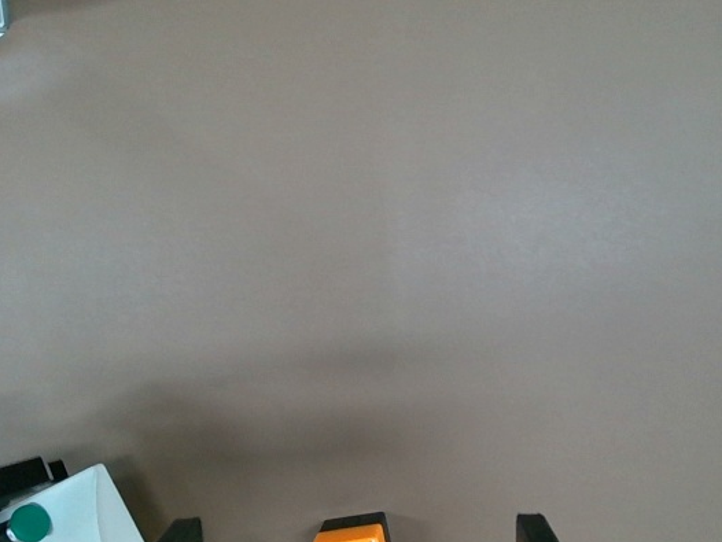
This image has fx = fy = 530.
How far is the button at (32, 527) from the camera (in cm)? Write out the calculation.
Real span ≈ 3.9 cm
Opposite edges: (19, 507), (41, 540)
Apparent span = √((41 − 19)² + (540 − 507)²) = 40 px
Distance from the camera = focal length × real span / apparent span = 530 × 3.9 / 40 = 51.7 cm
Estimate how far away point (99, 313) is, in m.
0.603
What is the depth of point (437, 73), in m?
0.536
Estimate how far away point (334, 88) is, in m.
0.549
